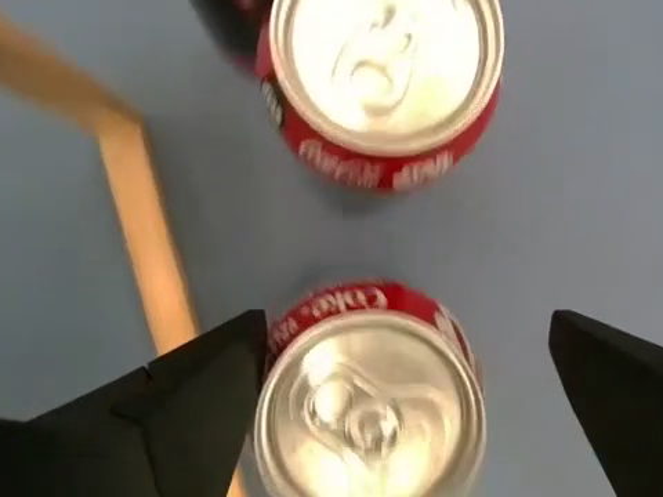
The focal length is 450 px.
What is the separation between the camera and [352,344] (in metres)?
0.10

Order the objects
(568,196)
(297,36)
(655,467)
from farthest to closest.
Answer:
(568,196) > (297,36) > (655,467)

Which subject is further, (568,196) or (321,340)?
(568,196)

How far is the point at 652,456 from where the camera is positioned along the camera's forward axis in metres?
0.07

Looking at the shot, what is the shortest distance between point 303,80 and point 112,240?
0.17 m

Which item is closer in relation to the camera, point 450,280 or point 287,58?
point 287,58

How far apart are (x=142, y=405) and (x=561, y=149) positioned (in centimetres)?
22.7

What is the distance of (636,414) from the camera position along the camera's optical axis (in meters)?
0.07

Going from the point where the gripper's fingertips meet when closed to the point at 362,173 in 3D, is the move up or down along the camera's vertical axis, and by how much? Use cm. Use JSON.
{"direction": "up", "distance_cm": 3.9}

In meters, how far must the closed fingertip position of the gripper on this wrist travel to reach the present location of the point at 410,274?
0.12

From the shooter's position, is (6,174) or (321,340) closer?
(321,340)

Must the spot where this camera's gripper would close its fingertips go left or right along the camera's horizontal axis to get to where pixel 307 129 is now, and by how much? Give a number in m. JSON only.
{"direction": "left", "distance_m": 0.025}

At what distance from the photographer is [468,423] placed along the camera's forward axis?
4.15 inches

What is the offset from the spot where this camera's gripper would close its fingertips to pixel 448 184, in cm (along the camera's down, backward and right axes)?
(-5.3, -11.5, 4.0)

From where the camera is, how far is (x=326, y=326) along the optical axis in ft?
0.34

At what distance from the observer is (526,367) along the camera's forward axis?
0.22 m

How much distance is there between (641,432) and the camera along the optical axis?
7.2cm

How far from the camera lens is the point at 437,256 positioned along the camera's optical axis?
0.731ft

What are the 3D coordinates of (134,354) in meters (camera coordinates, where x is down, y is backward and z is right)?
(0.052, -0.227, -0.096)

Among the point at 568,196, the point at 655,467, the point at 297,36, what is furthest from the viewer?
the point at 568,196

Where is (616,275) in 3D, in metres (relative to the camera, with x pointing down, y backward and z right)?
(0.014, -0.223, 0.151)

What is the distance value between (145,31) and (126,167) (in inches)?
2.71

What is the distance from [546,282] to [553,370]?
0.153 ft

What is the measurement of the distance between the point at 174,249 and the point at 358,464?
0.15m

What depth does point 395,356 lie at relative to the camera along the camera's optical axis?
105 mm

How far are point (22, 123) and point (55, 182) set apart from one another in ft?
0.11

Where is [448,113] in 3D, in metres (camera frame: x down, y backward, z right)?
(-0.032, -0.105, 0.028)
